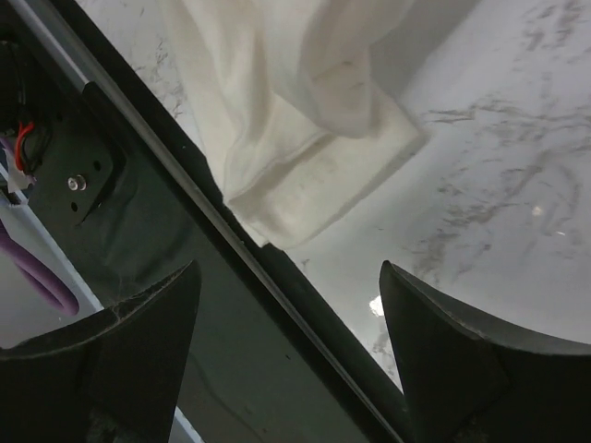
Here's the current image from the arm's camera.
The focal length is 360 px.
> How far forward must the end effector still travel before its fingertips draw level with the cloth at <300, 134>?
Options: 6 centimeters | 1 centimeter | 3 centimeters
6 centimeters
> Within 5 centimeters, is the end effector aimed at the cloth at <300, 134>?
Options: Yes | No
Yes
